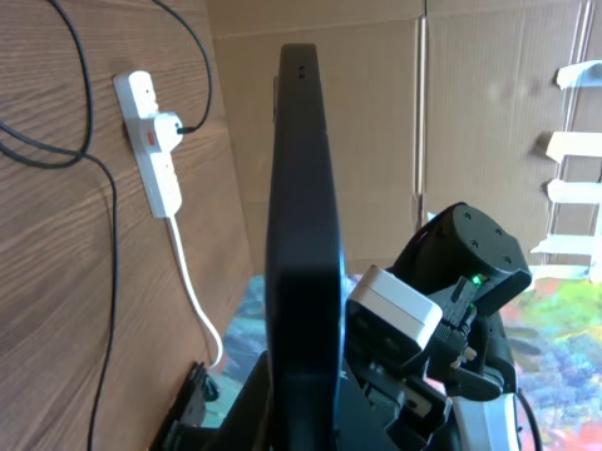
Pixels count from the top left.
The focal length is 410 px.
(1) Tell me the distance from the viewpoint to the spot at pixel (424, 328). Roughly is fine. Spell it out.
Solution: one hundred ninety-three millimetres
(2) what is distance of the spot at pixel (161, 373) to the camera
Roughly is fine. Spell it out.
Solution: six hundred twenty millimetres
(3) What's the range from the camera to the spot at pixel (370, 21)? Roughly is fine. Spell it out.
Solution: eight hundred twenty-four millimetres
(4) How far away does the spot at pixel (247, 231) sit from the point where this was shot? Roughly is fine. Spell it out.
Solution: one thousand seventy-four millimetres
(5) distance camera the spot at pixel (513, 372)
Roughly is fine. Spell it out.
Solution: three hundred twenty-one millimetres
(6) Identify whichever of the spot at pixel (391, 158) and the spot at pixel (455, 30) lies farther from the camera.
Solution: the spot at pixel (391, 158)
